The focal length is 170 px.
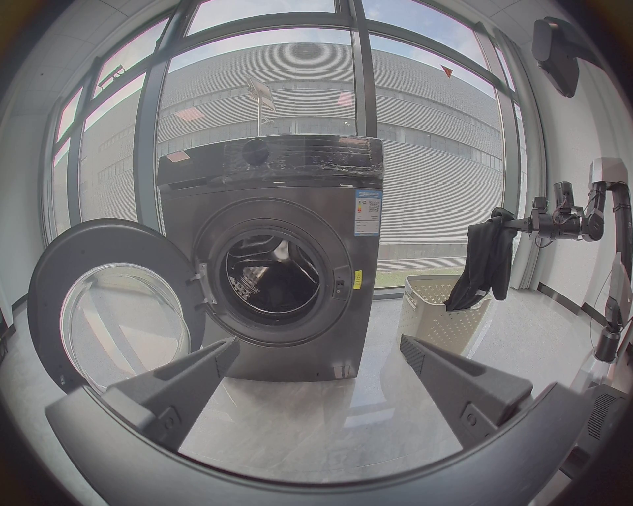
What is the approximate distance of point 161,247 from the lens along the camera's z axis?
30.4 cm

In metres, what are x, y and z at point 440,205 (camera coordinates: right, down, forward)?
(0.879, -0.333, 1.034)

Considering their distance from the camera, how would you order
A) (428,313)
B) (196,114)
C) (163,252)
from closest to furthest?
(163,252) → (428,313) → (196,114)

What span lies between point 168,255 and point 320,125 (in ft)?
3.339

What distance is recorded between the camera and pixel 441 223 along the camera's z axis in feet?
3.535

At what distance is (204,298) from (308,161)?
0.460 m

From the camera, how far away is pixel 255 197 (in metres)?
0.374

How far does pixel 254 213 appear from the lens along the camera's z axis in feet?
1.288

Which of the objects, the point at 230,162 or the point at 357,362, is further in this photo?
the point at 357,362

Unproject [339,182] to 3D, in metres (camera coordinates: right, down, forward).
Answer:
(0.052, -0.158, 0.370)

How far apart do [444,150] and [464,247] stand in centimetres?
79.7

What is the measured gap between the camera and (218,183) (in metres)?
0.353

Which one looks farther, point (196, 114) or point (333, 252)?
point (196, 114)

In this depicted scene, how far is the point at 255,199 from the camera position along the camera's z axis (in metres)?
0.377

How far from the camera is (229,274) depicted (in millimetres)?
489

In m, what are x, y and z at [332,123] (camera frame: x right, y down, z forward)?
(0.094, -0.778, 0.876)

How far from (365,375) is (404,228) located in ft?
2.997

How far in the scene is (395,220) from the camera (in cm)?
105.6

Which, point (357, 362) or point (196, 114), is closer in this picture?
point (357, 362)

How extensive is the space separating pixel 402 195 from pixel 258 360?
46.34 inches

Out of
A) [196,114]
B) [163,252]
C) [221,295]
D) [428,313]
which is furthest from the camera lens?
[196,114]

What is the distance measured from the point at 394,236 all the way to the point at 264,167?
0.987 m

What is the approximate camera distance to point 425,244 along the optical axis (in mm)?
1142
